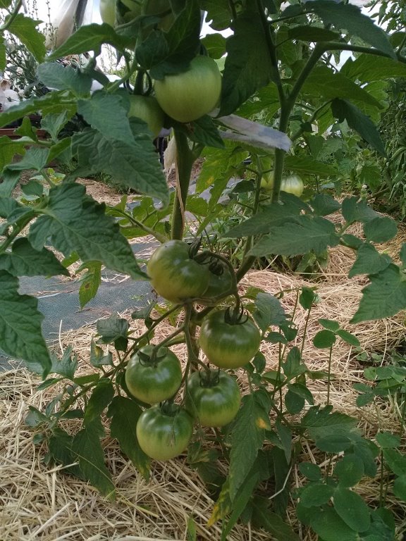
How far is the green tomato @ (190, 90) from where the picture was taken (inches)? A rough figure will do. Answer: 23 inches
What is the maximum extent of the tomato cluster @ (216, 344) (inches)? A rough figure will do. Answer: 9 inches
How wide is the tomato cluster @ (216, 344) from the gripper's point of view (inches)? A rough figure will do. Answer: 5 inches
